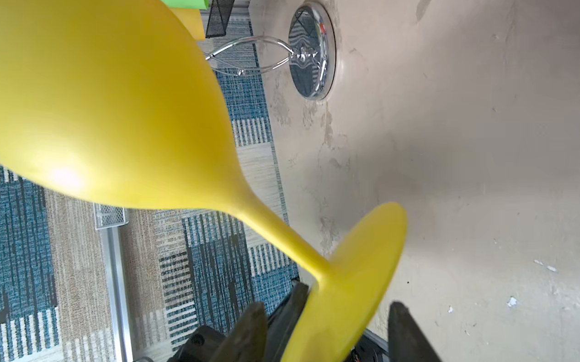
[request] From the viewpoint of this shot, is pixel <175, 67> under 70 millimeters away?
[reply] No
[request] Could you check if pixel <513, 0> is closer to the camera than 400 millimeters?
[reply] Yes
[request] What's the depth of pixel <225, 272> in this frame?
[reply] 847 millimeters from the camera.
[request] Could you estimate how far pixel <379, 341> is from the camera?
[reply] Pixel <379, 341> sits about 483 millimeters away.
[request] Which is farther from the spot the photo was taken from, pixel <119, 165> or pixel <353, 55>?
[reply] Pixel <353, 55>, it's more distant.
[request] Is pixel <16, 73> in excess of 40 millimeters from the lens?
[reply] Yes
